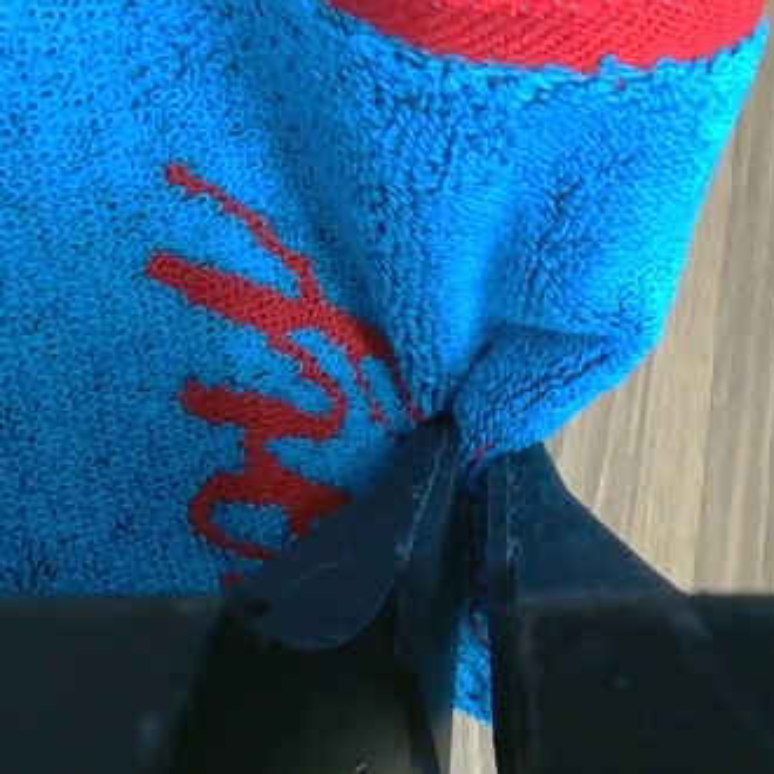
Question: So if I just push forward from here, do I pass within 4 cm of the towel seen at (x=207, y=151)?
Answer: Nope

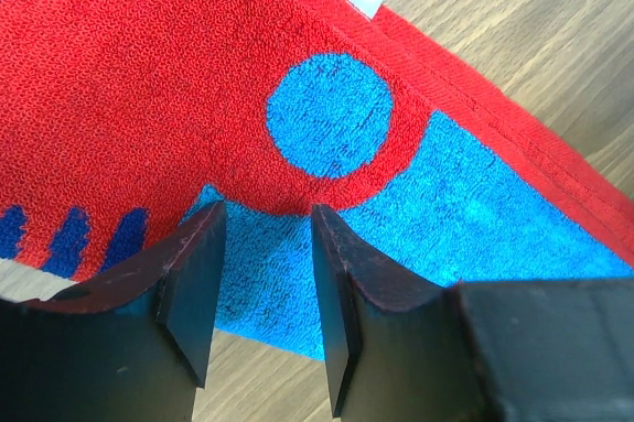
Question: So if I just push forward from here, do I pass within 3 cm of the towel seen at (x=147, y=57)?
Answer: Nope

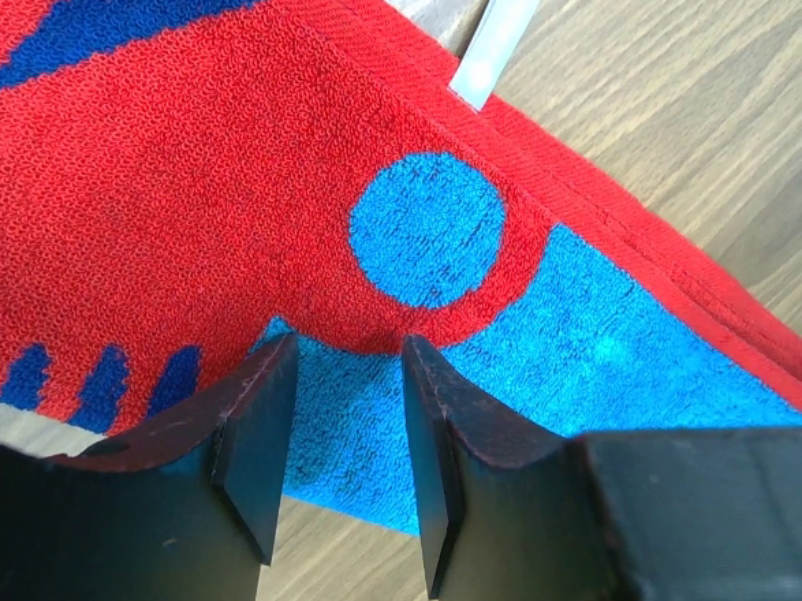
Question: So if I just push forward from here, do I pass within 3 cm of the towel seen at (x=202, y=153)?
Answer: Nope

